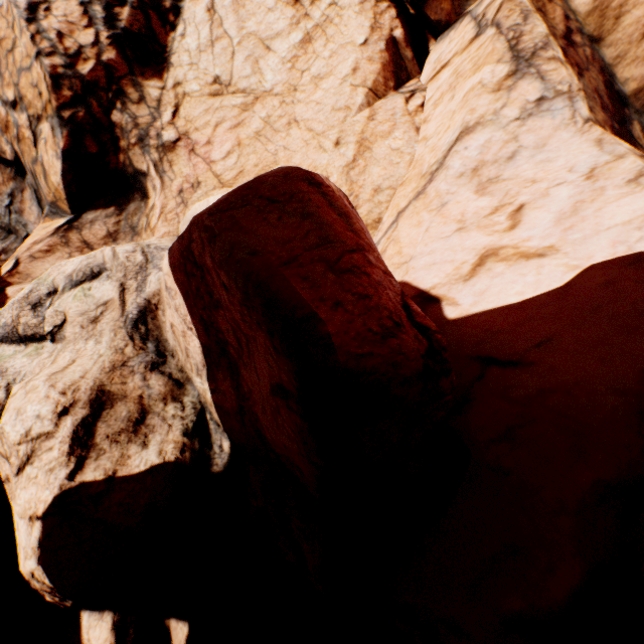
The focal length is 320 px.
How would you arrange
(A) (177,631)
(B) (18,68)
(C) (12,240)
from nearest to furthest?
1. (A) (177,631)
2. (B) (18,68)
3. (C) (12,240)

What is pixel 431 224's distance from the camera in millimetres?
7168

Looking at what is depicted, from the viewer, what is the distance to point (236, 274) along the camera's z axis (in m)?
2.55

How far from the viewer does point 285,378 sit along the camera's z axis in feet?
7.78

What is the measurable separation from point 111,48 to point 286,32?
22.9 feet

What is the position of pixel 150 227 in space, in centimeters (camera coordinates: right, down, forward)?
(-659, -361, 1237)

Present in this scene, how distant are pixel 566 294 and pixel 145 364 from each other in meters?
6.02

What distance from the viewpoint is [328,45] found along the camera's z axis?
12391 mm

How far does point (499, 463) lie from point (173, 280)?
4.32 m

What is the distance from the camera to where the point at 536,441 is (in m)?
3.21

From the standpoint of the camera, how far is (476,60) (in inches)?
352

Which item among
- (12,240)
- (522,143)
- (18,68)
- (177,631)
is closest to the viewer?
(177,631)

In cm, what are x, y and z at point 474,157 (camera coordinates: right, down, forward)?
(363, -392, 767)

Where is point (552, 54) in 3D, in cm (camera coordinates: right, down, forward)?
(567, -656, 791)

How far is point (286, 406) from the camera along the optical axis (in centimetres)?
261

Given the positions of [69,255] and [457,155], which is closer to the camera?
[457,155]

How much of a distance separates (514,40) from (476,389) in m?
9.75

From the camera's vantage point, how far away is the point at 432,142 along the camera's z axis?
9.18 metres

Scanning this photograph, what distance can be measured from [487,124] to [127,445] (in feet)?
32.7

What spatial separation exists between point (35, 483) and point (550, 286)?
7.10m

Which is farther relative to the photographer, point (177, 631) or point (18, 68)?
point (18, 68)

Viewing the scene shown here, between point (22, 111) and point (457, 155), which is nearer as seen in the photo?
point (457, 155)

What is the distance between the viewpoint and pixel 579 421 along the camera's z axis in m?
3.11
